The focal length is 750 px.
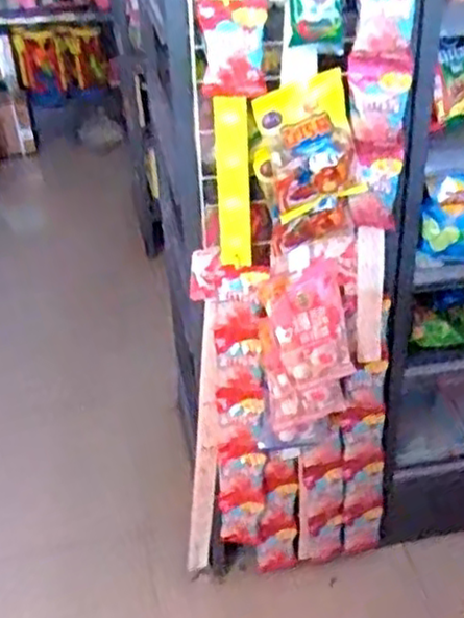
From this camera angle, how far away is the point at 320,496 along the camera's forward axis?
165.2cm

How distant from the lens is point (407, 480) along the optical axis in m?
1.705

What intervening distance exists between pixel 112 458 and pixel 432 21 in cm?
148.3

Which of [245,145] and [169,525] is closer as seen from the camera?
[245,145]

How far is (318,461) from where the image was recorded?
1.590 metres

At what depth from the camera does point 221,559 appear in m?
1.703

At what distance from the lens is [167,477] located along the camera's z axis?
6.899 feet

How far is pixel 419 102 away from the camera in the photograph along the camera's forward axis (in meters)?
1.350

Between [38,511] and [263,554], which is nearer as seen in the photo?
[263,554]

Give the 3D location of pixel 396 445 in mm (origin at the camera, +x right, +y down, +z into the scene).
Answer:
(378, 313, 1685)

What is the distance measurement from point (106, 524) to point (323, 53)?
53.89 inches

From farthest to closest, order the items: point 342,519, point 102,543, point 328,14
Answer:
1. point 102,543
2. point 342,519
3. point 328,14

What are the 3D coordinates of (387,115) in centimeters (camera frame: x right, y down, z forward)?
(25.3, -31.3, 124.5)

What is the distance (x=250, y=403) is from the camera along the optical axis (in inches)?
57.18

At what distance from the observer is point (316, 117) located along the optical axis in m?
1.232

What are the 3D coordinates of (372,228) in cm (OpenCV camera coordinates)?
(25.4, -14.3, 135.9)

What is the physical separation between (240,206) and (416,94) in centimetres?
36.0

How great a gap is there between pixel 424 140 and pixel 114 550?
4.240 feet

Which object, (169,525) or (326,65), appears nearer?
(326,65)

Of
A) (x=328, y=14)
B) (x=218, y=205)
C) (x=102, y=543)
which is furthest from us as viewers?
(x=102, y=543)

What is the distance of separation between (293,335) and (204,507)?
1.608ft

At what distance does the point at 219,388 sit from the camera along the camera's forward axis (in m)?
1.476

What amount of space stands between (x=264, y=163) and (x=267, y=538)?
90.1cm
